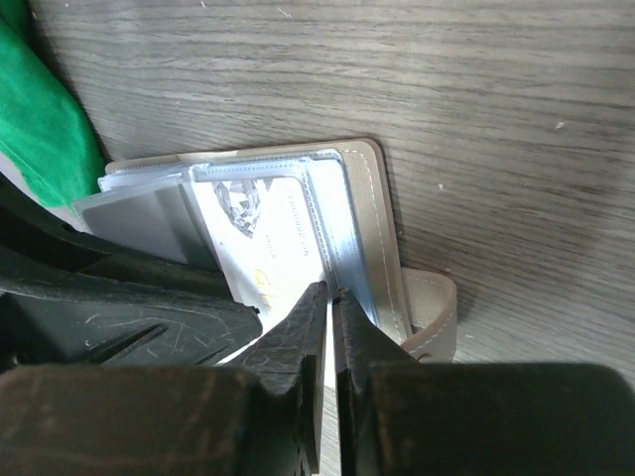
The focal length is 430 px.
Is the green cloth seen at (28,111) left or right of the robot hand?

The green cloth seen at (28,111)? left.

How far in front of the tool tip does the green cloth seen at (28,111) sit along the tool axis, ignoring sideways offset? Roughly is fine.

About 11 centimeters, forward only.

